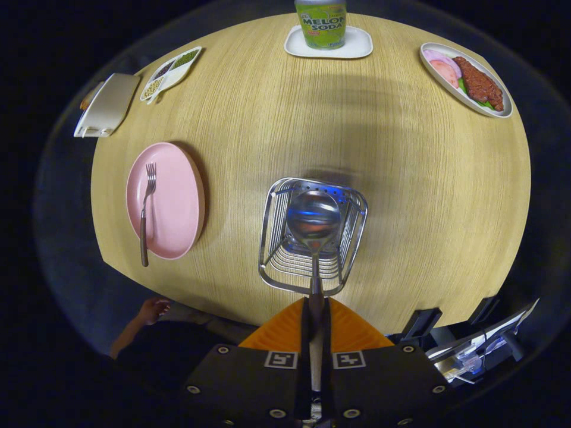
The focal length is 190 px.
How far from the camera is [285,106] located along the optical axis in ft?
0.715

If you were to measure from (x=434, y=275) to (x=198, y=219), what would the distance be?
1.183 feet

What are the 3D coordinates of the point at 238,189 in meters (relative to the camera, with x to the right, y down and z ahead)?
(-0.063, -0.038, 0.255)

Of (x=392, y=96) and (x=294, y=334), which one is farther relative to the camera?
(x=392, y=96)

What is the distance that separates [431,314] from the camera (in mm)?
220

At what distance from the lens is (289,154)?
0.755 ft

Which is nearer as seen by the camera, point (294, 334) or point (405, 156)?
point (294, 334)

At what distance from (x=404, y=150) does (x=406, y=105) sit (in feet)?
0.249

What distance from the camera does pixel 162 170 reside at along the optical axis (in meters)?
0.276

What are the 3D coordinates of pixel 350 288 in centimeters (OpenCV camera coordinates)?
(9.0, 12.4, 25.0)

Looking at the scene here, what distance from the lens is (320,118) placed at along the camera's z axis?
0.212 meters

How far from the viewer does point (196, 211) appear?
0.271 meters

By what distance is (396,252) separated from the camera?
224 mm

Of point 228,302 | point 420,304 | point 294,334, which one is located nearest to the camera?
point 294,334

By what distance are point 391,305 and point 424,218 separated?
0.166 m

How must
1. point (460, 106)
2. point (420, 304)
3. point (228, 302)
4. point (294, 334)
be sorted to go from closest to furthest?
point (294, 334) → point (460, 106) → point (420, 304) → point (228, 302)

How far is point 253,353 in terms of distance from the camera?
0.210 ft

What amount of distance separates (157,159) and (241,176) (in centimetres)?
17.3

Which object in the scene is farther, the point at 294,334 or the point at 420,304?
the point at 420,304

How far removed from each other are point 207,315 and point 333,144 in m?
0.422

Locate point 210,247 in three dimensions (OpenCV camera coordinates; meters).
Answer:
(-0.121, 0.059, 0.290)

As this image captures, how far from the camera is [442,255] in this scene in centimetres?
20.8

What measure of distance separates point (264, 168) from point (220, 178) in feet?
0.217
